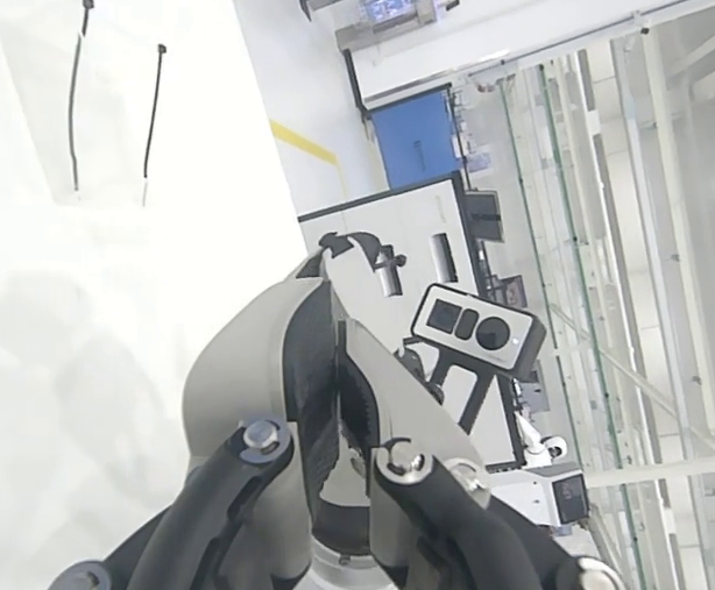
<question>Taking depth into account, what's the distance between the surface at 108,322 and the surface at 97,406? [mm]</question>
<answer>47 millimeters</answer>
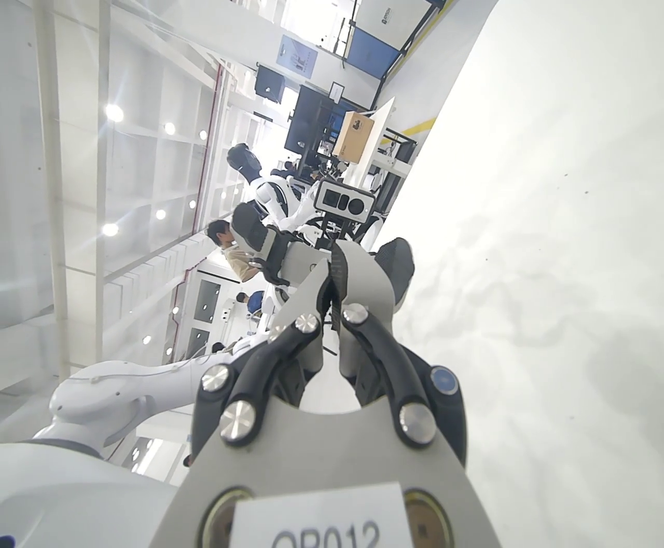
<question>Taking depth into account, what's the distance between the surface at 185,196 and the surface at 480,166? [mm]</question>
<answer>5668 millimeters</answer>
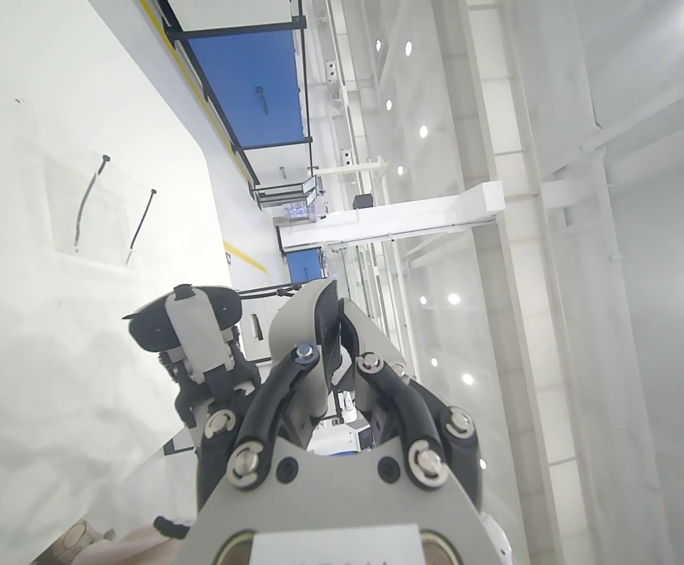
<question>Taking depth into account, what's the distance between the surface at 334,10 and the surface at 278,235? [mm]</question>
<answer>4144 millimeters</answer>
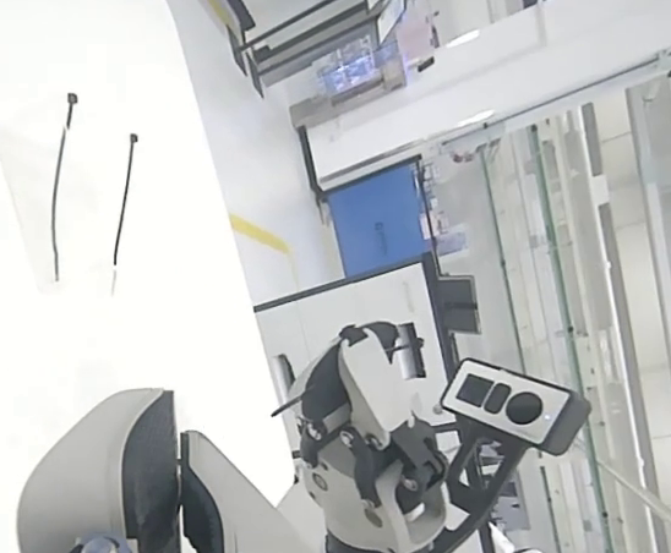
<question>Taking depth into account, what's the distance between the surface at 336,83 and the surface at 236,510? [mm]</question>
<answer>3194 millimeters</answer>
